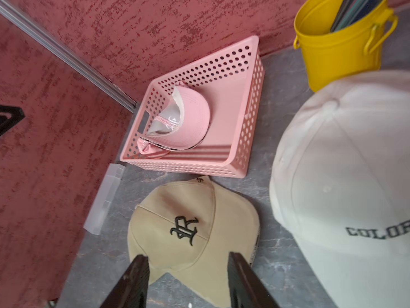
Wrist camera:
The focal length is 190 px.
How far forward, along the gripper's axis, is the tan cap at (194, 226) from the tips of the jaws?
168 millimeters.
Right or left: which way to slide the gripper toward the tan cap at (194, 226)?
Right.
